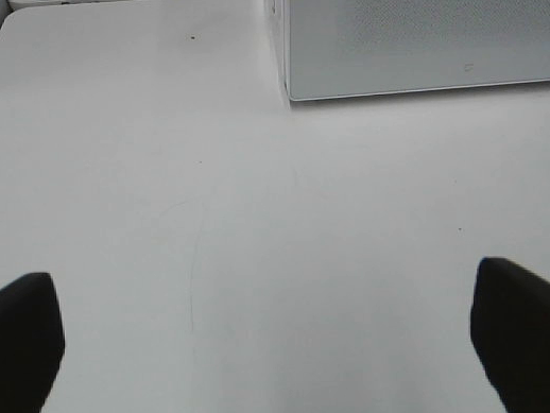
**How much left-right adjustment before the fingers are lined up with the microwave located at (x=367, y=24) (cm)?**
Something like 9.3cm right.

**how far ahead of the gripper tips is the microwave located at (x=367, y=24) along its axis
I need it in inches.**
Around 15.0in forward.

